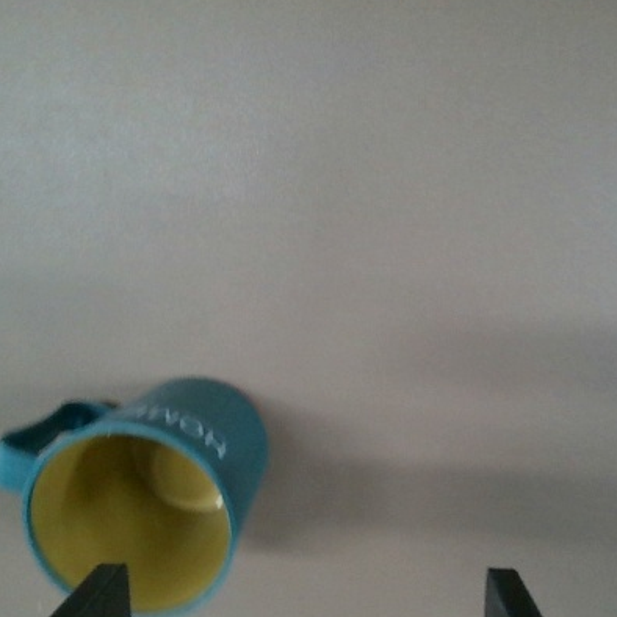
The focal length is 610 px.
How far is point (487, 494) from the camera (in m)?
0.32
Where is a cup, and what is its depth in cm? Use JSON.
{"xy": [146, 483], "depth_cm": 32.6}
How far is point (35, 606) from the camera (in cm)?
34.5
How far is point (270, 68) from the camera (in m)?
0.28
